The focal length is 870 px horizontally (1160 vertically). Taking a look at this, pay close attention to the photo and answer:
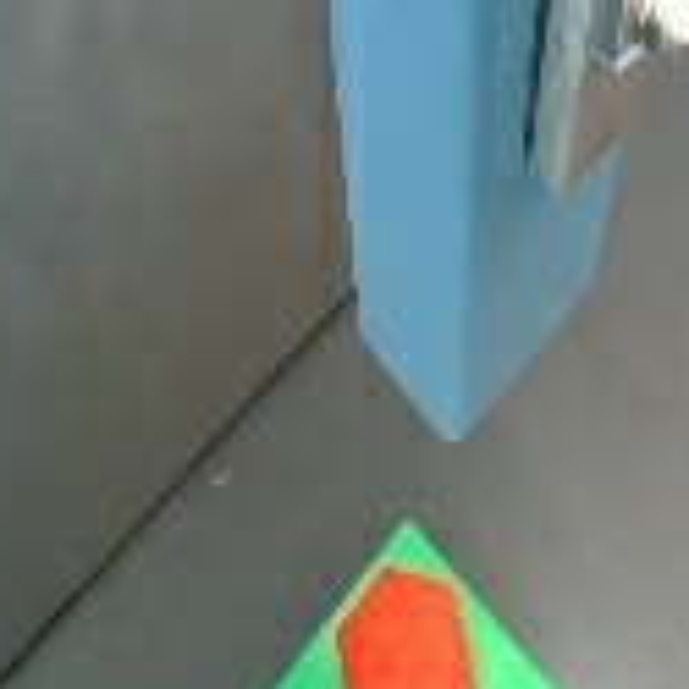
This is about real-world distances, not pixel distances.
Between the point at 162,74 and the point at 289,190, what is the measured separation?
3.17 inches

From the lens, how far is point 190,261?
448mm

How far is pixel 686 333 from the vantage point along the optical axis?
469mm

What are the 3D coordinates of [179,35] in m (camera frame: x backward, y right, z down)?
(-0.435, -0.083, -0.117)

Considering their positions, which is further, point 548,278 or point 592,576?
point 592,576

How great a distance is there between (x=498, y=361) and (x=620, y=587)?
0.273 metres

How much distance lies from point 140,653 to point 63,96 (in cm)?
19.9

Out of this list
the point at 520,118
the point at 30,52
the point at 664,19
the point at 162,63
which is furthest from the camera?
the point at 162,63

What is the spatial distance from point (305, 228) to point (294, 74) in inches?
2.49

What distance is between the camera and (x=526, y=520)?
17.10 inches

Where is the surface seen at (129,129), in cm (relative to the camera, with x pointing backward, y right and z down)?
(-42.8, -10.4, -7.9)

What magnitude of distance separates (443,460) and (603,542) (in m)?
0.086

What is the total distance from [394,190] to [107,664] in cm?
32.9

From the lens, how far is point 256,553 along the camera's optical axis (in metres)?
0.442

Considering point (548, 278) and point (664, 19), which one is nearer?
point (664, 19)

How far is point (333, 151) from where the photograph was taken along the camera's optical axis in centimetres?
47.9

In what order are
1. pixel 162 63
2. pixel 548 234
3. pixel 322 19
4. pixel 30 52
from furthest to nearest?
1. pixel 322 19
2. pixel 162 63
3. pixel 30 52
4. pixel 548 234

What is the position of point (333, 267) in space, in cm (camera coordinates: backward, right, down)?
(-48.6, -0.5, -3.3)

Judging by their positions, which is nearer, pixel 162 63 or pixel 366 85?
pixel 366 85

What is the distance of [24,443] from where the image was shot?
419mm

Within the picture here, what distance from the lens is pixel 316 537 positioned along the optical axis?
44.3 centimetres

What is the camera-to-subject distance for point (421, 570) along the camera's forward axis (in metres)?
0.377

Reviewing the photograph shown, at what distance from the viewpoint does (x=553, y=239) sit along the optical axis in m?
0.165
